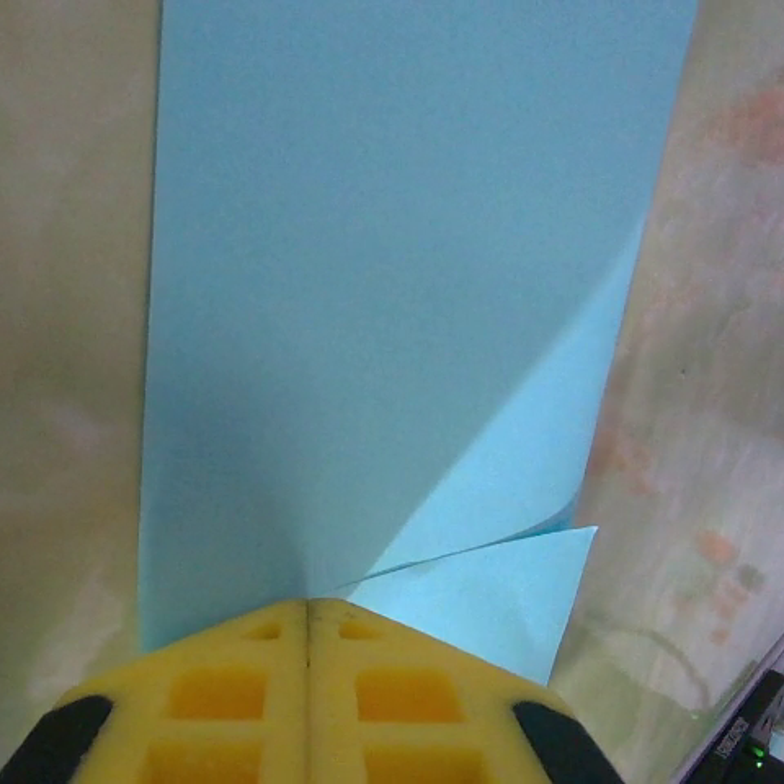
- claw alignment to the partly blue paper at <498, 600> (inches; use signs: + is left and up): -1.6, -1.3
- forward distance from the gripper tips along the tool axis to the partly blue paper at <498, 600> (inches): 1.1
